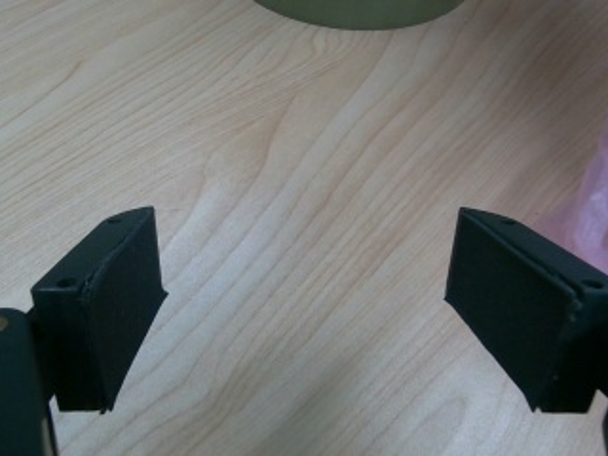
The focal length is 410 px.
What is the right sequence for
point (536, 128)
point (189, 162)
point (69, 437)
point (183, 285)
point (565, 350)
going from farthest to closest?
1. point (536, 128)
2. point (189, 162)
3. point (183, 285)
4. point (69, 437)
5. point (565, 350)

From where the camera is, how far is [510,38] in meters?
0.241

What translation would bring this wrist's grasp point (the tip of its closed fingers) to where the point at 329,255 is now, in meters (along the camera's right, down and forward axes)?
(0.009, 0.003, 0.047)

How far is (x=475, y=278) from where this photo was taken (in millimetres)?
97

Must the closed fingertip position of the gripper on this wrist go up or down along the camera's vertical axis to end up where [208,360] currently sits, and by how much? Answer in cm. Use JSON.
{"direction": "down", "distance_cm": 3.7}

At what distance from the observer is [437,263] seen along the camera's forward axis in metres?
0.163

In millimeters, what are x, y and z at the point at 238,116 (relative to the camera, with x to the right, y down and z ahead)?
(-31, -53, 193)

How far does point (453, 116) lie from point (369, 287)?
0.333 feet

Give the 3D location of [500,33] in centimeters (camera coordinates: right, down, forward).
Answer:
(11.2, -11.1, 24.4)

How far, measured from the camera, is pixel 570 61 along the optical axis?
0.234 m

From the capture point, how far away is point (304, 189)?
17.6cm

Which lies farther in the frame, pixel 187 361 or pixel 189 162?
pixel 189 162

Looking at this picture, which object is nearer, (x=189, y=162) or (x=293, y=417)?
(x=293, y=417)

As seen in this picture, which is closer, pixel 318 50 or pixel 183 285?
pixel 183 285

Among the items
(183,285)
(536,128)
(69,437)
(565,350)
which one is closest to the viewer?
(565,350)

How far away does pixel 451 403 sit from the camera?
0.451 feet

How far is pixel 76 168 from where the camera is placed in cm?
17.1

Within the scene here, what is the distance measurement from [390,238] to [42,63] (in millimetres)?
194

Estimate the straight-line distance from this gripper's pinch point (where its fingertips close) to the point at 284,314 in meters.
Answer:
0.042

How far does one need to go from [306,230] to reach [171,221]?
0.054 meters

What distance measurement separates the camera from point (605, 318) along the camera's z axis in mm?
71

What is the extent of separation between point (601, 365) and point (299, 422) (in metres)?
0.086

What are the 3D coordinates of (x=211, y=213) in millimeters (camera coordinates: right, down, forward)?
(-38, -6, 166)

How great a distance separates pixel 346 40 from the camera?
0.228 metres

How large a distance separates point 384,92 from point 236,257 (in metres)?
0.115

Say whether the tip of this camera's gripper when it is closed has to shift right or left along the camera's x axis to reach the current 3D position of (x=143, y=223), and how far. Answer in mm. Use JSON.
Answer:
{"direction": "left", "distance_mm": 37}

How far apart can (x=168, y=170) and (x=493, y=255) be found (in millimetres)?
133
